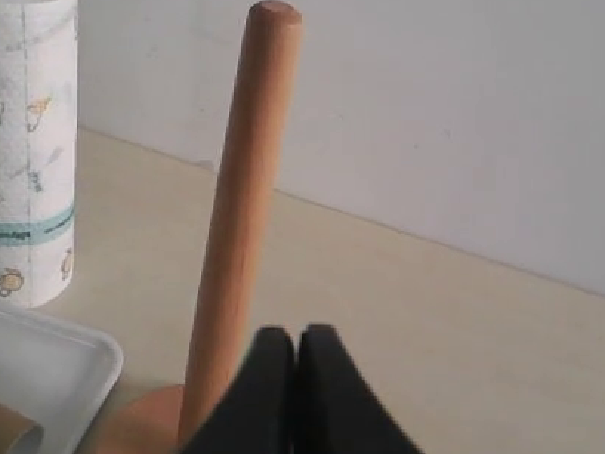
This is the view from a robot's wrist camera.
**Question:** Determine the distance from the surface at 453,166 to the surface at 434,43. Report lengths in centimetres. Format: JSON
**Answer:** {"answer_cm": 12.3}

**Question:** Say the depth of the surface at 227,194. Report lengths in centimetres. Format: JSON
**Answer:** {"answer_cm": 33.8}

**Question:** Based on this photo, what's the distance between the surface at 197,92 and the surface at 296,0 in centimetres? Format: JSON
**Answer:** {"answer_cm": 15.0}

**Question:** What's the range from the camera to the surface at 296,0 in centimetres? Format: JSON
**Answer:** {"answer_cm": 65.9}

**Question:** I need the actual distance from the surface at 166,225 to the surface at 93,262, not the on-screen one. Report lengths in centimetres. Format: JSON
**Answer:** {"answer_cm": 8.6}

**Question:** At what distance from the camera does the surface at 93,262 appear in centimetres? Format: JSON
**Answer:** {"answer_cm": 63.4}

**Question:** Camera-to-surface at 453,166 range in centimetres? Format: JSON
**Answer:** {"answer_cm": 69.9}

